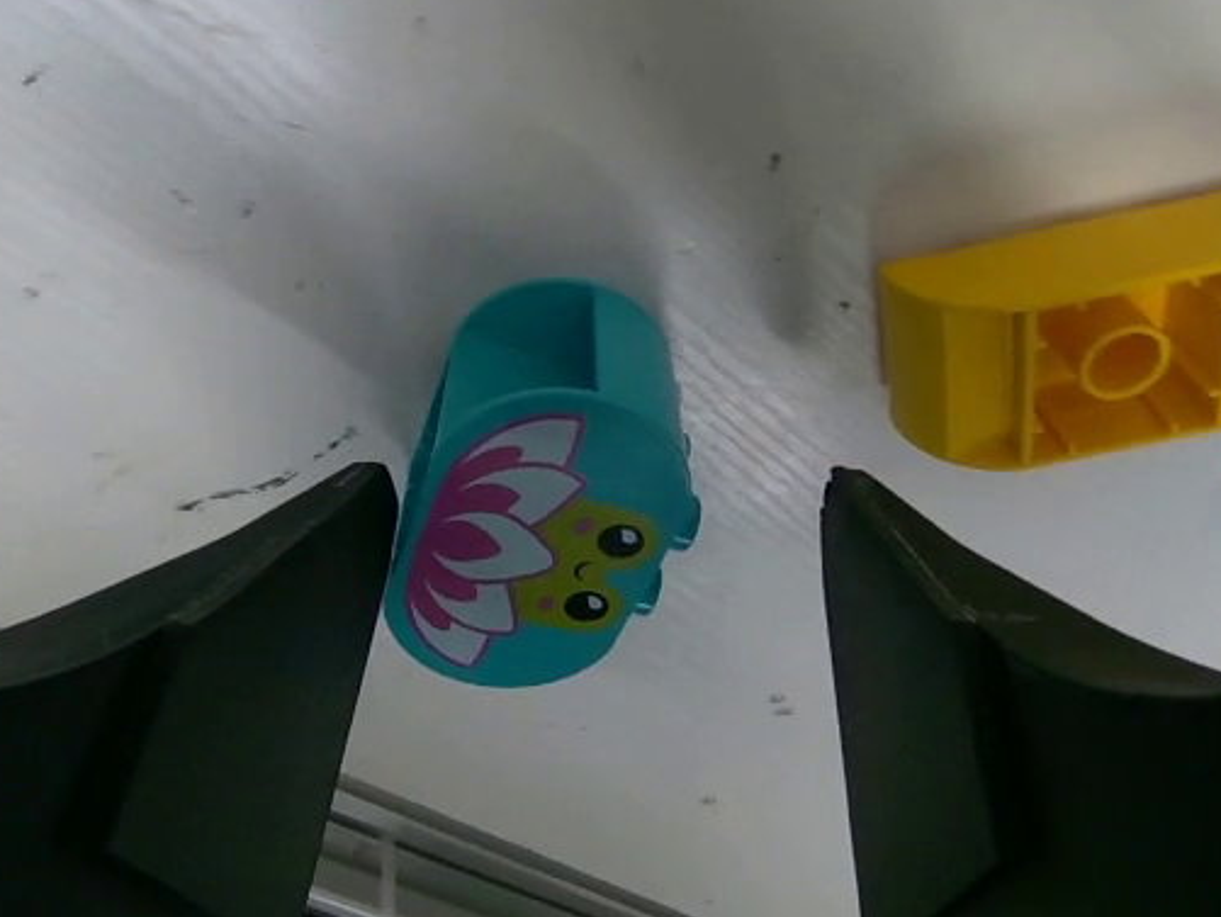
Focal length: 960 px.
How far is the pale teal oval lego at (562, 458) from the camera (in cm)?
14.6
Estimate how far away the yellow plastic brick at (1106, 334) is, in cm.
14.8
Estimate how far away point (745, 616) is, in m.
0.199
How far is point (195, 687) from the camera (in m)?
0.087
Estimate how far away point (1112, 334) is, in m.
0.136
